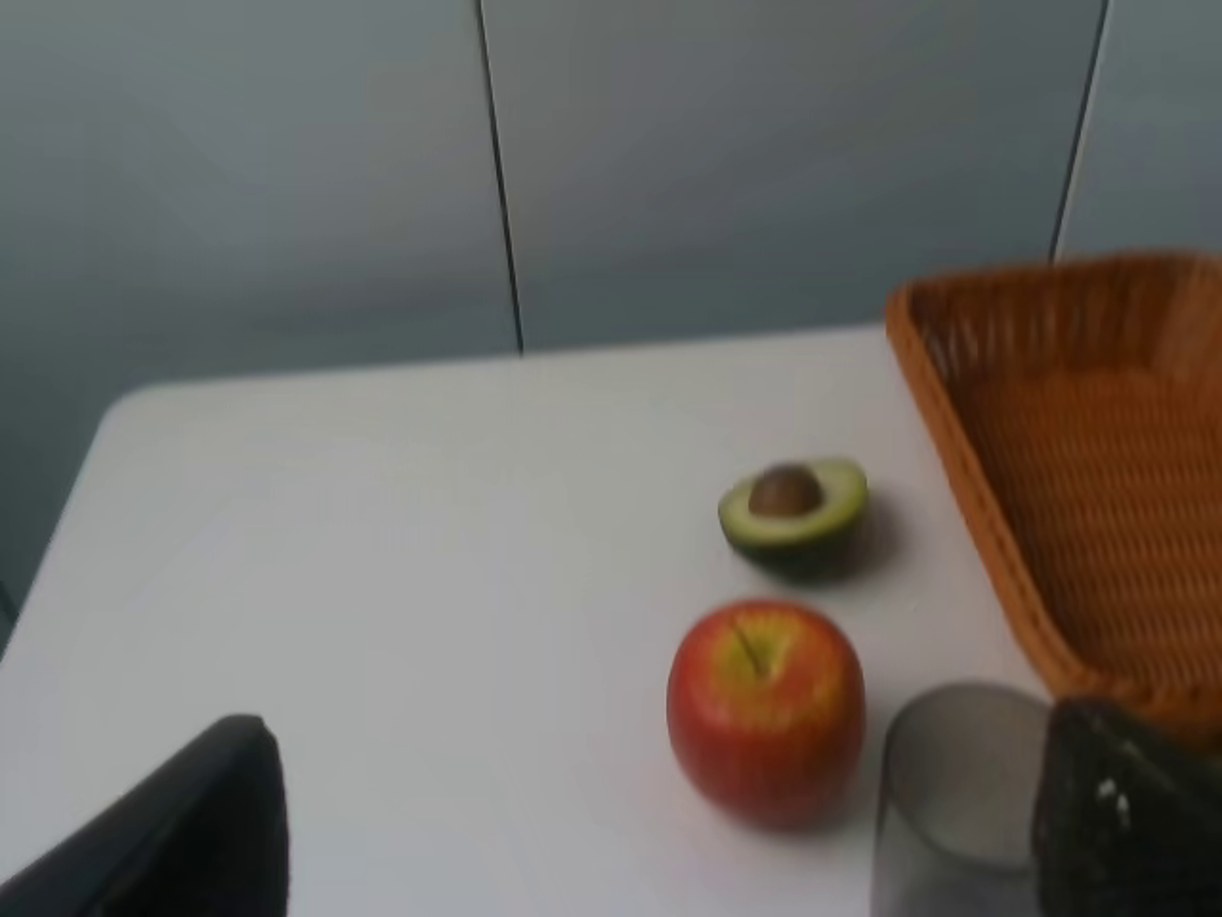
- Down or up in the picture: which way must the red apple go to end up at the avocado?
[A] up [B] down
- [A]
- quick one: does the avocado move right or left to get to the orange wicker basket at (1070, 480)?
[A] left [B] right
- [B]
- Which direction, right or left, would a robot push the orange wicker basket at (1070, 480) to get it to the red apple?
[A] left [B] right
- [A]
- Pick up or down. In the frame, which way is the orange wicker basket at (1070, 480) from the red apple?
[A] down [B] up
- [B]
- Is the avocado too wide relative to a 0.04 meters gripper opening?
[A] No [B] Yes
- [B]
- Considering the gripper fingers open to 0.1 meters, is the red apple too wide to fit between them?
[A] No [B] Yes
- [A]
